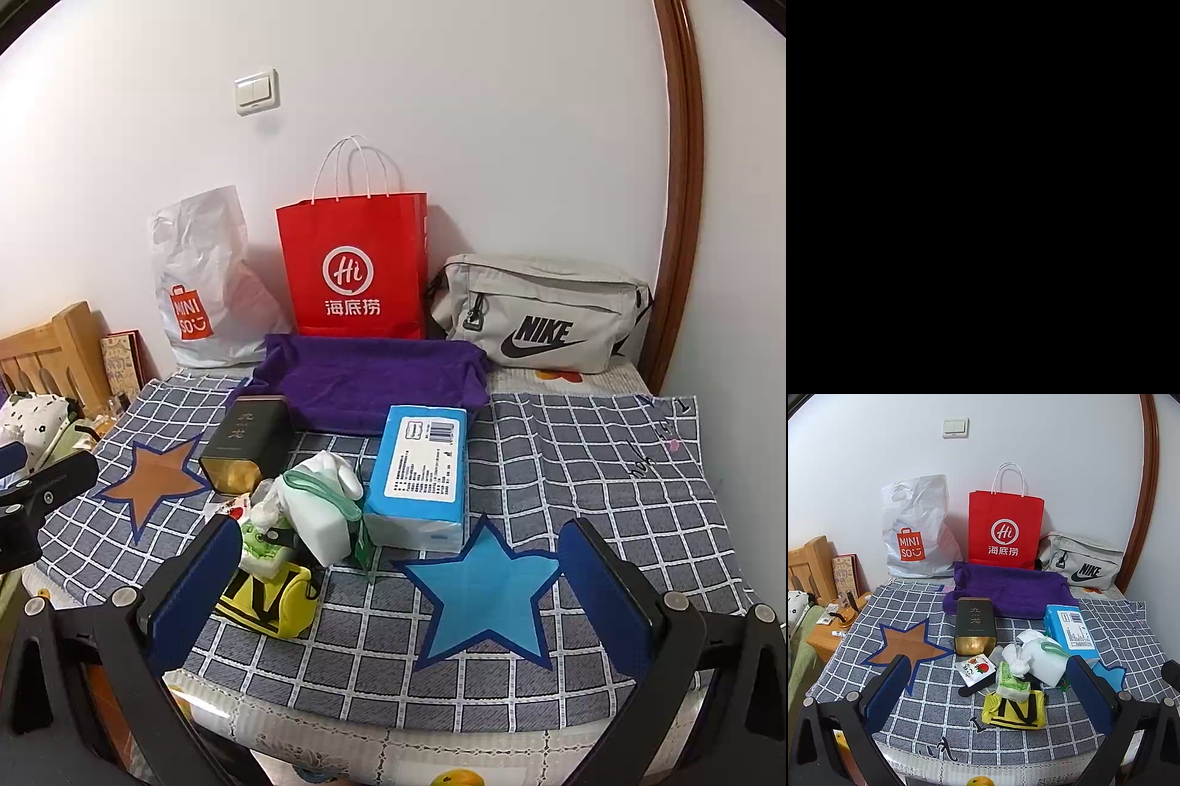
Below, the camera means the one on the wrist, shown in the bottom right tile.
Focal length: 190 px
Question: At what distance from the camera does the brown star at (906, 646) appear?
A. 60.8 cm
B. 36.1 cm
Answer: B. 36.1 cm

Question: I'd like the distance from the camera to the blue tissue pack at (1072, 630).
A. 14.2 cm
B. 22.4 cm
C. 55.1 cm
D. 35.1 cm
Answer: D. 35.1 cm

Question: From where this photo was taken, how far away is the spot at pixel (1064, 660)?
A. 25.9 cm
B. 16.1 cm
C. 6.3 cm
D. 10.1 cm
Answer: A. 25.9 cm

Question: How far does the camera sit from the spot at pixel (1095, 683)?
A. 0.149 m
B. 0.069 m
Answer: B. 0.069 m

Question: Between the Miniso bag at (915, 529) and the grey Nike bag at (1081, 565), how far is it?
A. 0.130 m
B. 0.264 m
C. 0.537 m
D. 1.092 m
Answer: C. 0.537 m

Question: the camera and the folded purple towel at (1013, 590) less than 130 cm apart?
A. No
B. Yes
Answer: B. Yes

